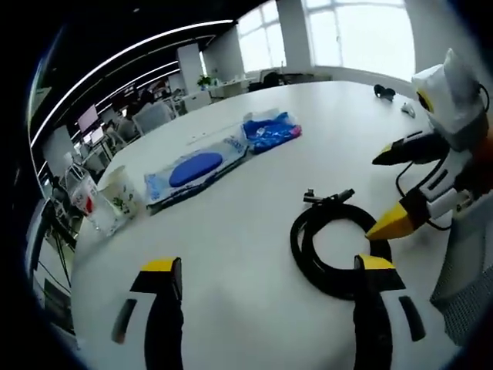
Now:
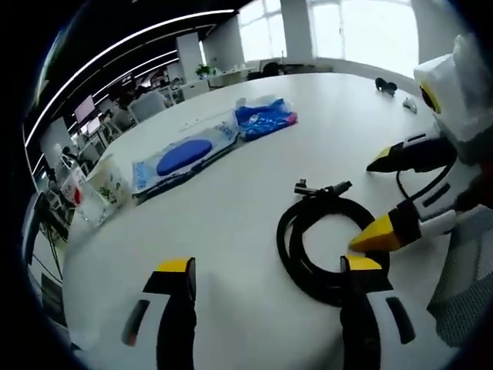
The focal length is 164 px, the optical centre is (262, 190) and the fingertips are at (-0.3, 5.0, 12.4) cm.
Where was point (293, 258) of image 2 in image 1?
[306, 258]
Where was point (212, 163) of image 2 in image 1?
[224, 176]
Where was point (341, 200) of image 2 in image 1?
[346, 206]
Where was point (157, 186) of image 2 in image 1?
[172, 197]
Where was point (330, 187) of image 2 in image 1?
[335, 195]
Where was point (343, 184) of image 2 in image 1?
[346, 192]
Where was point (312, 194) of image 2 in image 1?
[319, 202]
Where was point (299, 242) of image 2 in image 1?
[310, 244]
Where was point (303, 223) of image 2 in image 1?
[313, 227]
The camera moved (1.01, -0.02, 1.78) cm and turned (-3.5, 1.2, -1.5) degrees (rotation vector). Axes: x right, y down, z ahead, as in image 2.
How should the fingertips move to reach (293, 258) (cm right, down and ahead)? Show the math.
Same point in image 1: (306, 258)
Lens distortion: too large to triangulate
Depth by eye ≈ 12.6 cm
Right of the camera ≈ 2.6 cm
Down from the camera ≈ 5.7 cm
Offset = (right, down, depth) − fingertips = (2.6, 5.7, 12.6) − (-0.3, 5.0, 12.4) = (2.9, 0.7, 0.2) cm
Between the fingers? maybe
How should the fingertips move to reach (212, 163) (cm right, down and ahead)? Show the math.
Same point in image 1: (224, 176)
Lens distortion: small
Corrected for the turn = (224, 176) rotated by (3.5, -1.2, 1.5) degrees = (221, 165)
Disparity in x = 221 − 212 = 9 px, too small to triangulate
Depth by eye ≈ 25.0 cm
Right of the camera ≈ -7.9 cm
Down from the camera ≈ -4.2 cm
Offset = (right, down, depth) − fingertips = (-7.9, -4.2, 25.0) − (-0.3, 5.0, 12.4) = (-7.6, -9.2, 12.6) cm
Between the fingers? no
